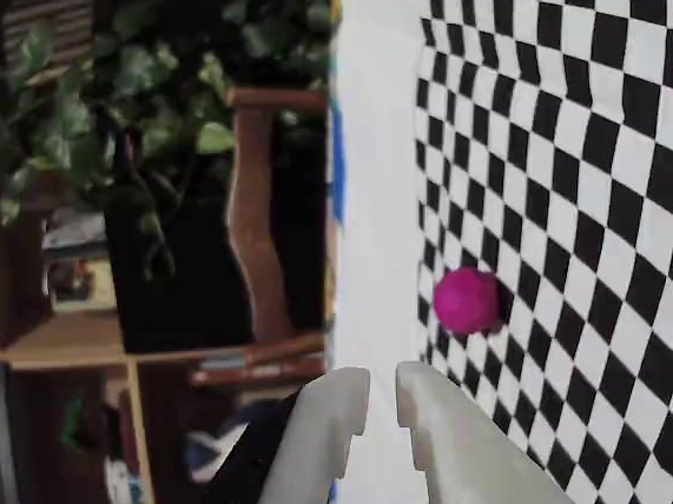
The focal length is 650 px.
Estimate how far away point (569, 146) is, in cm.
23.7
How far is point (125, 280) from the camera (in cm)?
111.4
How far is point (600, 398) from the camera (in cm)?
23.0
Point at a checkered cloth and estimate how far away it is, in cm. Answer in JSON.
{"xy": [546, 105], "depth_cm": 25.1}
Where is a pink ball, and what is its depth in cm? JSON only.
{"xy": [467, 290], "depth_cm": 30.4}
